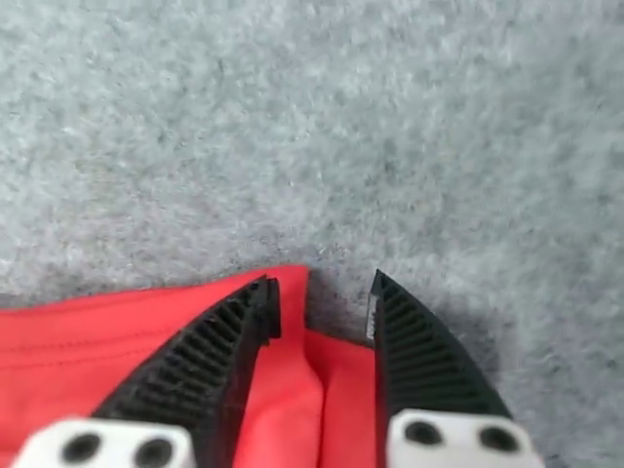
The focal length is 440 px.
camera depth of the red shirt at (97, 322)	14.6 cm.
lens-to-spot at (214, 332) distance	10.7 cm.
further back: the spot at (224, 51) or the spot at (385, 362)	The spot at (224, 51).
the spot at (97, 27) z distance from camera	13.2 cm.
